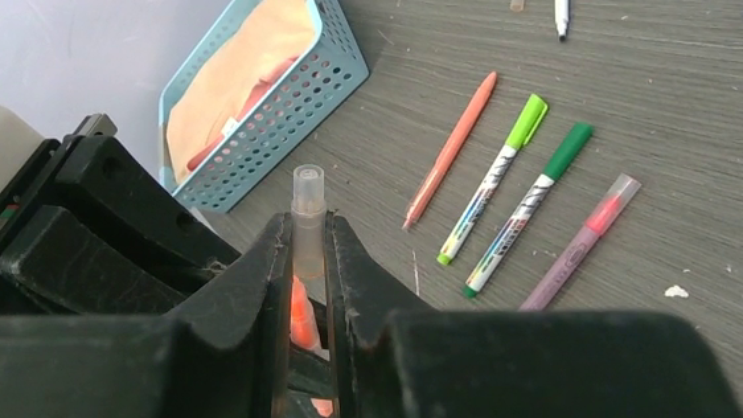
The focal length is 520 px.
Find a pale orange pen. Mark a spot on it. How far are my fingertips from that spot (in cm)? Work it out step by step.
Where the fingertips would meet: pixel (305, 222), depth ~ 14.9 cm
Pale orange pen: pixel (452, 147), depth ~ 41.5 cm
Forward = object depth - fingertip depth = 41.5 - 14.9 = 26.6 cm
Right of the fingertips ~ 11.4 cm
Down from the fingertips ~ -2.8 cm
Straight-line distance = sqrt(forward**2 + right**2 + down**2) = sqrt(26.6**2 + 11.4**2 + (-2.8)**2) = 29.1 cm
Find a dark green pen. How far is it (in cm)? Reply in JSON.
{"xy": [532, 207], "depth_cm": 35.0}
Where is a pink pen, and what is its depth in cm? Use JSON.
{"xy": [585, 241], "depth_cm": 31.3}
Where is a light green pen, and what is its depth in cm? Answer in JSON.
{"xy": [495, 177], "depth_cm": 37.9}
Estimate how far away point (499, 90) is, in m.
0.409
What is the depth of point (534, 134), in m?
0.373
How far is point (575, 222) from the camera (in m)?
0.331
